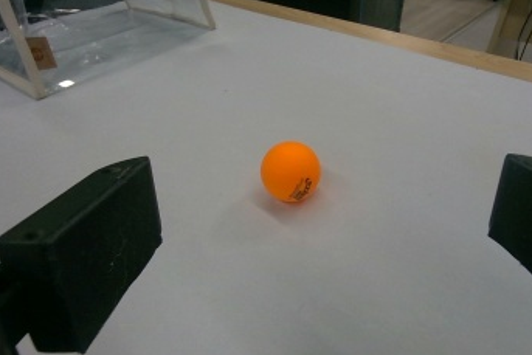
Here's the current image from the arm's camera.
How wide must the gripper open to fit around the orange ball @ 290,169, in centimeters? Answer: 3.8
